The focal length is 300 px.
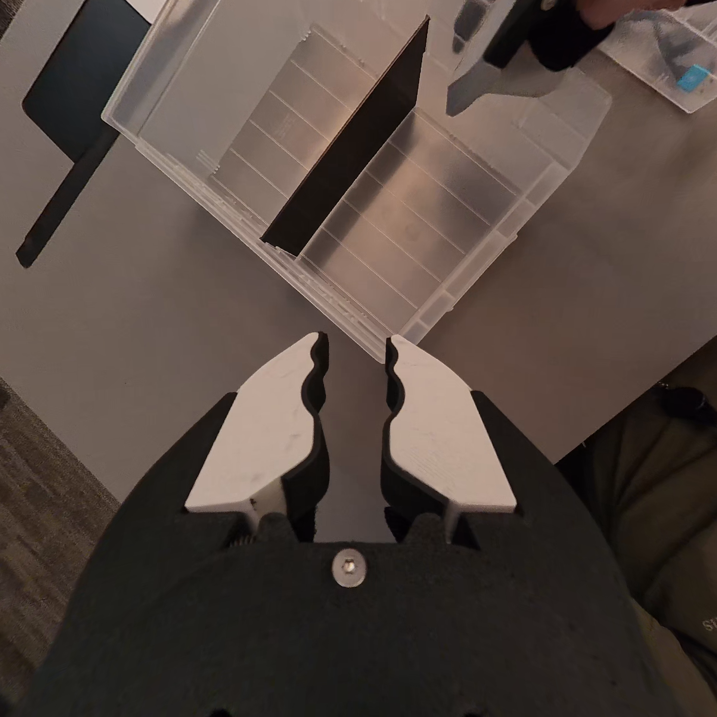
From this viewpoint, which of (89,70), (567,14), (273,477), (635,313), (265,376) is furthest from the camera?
(89,70)

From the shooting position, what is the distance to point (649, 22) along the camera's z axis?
257 millimetres

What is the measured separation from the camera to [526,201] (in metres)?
0.241

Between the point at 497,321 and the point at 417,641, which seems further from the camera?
the point at 497,321

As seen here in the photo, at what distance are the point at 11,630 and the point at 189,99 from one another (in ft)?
7.832

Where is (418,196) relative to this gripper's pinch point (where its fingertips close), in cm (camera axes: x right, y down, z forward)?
(5.9, -15.0, 15.2)

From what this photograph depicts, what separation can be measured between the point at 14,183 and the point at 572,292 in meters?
0.628

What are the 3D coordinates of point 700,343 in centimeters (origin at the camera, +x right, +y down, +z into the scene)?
(31.2, -1.4, 27.5)

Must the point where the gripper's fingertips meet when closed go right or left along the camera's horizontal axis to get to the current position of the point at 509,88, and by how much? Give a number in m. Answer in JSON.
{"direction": "right", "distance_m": 0.095}

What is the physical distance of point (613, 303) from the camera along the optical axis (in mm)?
281

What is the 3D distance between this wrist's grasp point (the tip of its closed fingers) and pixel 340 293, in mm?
181

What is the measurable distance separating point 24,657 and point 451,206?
2516 mm

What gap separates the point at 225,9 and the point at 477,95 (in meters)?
0.216

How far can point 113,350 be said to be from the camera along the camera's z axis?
357mm

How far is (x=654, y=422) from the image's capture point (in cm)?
31.8

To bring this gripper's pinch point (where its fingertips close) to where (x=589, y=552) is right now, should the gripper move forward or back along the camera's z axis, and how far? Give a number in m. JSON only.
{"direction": "back", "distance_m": 0.089}

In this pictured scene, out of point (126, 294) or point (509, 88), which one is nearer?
point (509, 88)

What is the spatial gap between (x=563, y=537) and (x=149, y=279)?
41.7 centimetres

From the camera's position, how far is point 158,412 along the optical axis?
0.357 metres

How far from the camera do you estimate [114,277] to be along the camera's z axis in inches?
13.71

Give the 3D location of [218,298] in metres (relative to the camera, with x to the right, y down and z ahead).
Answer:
(-0.155, -0.067, 0.333)

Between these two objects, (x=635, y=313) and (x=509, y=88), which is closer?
(x=509, y=88)

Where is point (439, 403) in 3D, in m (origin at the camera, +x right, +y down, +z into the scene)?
(0.024, 0.013, 0.089)

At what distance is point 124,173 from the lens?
33.5 centimetres

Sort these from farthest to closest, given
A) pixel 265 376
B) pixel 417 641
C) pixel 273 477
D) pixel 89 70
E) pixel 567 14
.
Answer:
1. pixel 89 70
2. pixel 567 14
3. pixel 265 376
4. pixel 273 477
5. pixel 417 641

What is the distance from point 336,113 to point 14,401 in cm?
179.7

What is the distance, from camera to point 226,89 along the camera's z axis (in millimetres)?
278
